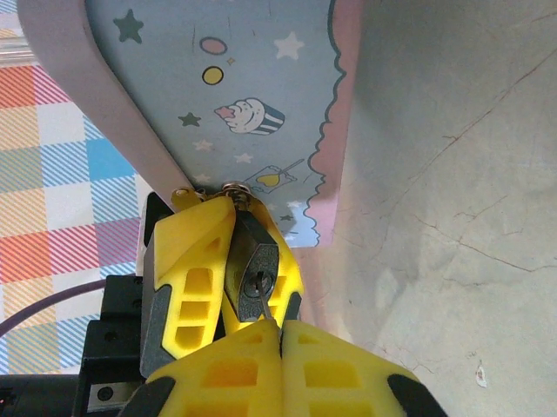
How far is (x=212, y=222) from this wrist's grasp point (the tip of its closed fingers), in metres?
0.050

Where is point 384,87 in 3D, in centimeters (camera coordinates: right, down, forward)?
(5.4, -6.1, 16.9)

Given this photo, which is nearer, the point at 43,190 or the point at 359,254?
the point at 359,254

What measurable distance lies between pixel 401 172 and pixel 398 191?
0.036 feet

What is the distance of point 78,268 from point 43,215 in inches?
4.98

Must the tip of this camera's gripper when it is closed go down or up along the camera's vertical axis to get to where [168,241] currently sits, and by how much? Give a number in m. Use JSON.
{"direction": "up", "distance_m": 0.023}

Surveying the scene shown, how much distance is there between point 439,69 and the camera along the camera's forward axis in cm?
12.8

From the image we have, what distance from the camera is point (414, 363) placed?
18.3 cm

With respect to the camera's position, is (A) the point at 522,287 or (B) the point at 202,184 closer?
(A) the point at 522,287

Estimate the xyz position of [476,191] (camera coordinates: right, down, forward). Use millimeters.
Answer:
(71, -6, 120)

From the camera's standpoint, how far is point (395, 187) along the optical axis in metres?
0.173

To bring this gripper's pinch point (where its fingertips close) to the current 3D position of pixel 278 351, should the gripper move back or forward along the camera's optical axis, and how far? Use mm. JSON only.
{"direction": "back", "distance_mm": 20}

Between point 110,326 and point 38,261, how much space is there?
2.055 ft

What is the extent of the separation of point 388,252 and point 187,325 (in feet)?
0.388

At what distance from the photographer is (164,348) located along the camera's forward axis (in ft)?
0.410

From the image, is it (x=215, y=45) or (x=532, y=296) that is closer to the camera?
(x=215, y=45)

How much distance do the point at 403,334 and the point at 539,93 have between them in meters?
0.141

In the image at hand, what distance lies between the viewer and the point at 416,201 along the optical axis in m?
0.158

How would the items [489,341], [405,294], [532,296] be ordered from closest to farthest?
[532,296], [489,341], [405,294]

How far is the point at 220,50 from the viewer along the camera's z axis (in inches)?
3.33

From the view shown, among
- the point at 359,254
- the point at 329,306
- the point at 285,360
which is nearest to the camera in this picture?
the point at 285,360

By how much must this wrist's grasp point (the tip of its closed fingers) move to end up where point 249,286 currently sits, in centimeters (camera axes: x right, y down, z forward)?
(-1.0, -0.9, 2.5)

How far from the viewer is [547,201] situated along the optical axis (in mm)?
94

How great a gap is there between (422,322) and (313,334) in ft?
0.368

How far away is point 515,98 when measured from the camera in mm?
99

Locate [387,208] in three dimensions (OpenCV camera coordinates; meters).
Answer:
(0.061, -0.001, 0.185)

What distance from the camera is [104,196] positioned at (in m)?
0.689
